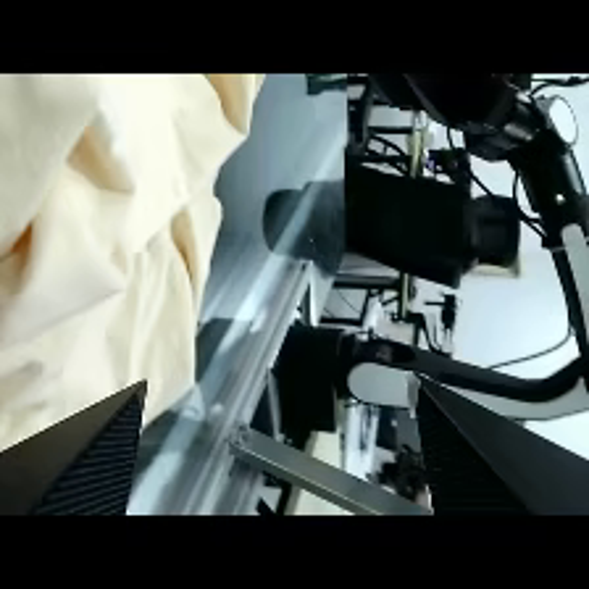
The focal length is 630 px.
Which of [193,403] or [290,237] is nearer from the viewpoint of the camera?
[193,403]

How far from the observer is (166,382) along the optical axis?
476mm

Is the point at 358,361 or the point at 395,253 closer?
the point at 358,361

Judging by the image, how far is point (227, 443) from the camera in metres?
0.631

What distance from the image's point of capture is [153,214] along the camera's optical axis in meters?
0.427

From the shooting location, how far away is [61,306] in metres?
0.337

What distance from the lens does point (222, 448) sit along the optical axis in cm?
62.6

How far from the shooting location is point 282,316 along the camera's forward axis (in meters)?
0.801

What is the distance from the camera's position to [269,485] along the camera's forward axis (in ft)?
2.627

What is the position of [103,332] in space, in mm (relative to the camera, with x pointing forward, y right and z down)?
(390, -105, 18)

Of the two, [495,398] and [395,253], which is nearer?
[495,398]

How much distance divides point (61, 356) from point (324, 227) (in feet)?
2.457

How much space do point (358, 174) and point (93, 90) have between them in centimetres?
161.6

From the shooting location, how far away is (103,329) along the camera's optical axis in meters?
0.390

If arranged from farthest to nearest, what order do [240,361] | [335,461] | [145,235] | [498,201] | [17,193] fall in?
1. [498,201]
2. [335,461]
3. [240,361]
4. [145,235]
5. [17,193]

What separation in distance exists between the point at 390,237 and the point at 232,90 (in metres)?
1.496

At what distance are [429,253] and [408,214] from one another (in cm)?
14.7

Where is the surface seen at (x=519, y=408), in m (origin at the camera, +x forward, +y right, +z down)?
(0.690, 0.268, 0.115)

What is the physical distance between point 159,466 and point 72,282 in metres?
0.223

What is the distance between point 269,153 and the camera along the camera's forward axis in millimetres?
711

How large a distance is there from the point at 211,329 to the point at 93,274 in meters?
0.251

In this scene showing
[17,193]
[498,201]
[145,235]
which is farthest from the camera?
[498,201]

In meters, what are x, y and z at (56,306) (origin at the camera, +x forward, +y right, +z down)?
(0.332, -0.114, 0.001)
